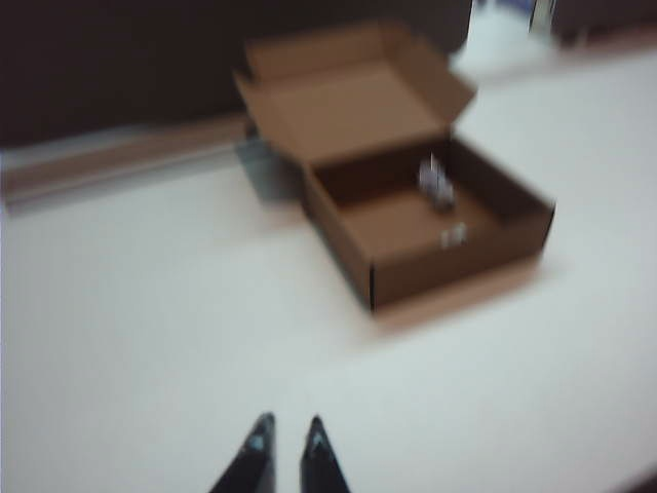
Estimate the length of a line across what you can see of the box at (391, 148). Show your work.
True size ~ 25.6 cm
Opposite edges: (306, 201), (471, 99)
Size in pixels = sqrt((471 - 306)**2 + (201 - 99)**2) = 194 px
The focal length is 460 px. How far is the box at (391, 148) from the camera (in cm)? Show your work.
Depth = focal length * true size / size in pixels = 460 * 25.6 / 194 = 60.7 cm
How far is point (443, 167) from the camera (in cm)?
62.7
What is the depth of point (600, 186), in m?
0.598
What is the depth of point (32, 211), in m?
0.614
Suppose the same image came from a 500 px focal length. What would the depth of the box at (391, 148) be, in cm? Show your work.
Depth = focal length * true size / size in pixels = 500 * 25.6 / 194 = 66.0 cm
